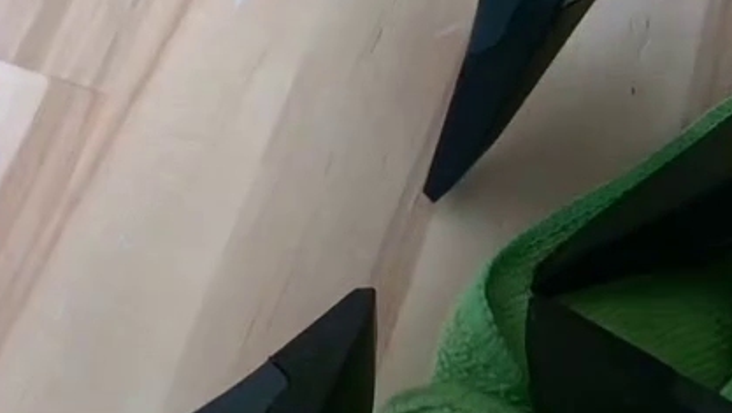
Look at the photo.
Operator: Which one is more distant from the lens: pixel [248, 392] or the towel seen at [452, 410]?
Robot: towel seen at [452, 410]
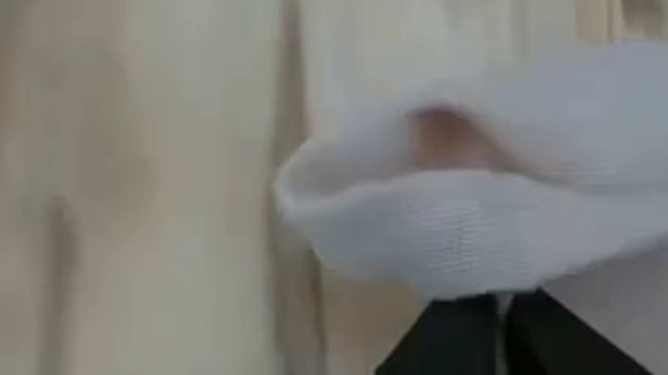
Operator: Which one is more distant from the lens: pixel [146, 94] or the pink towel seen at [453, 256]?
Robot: pixel [146, 94]
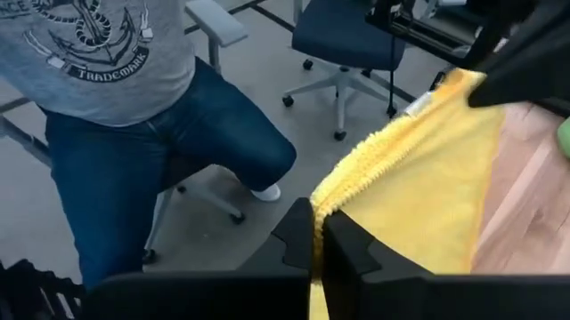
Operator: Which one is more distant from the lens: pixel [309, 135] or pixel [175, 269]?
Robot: pixel [309, 135]
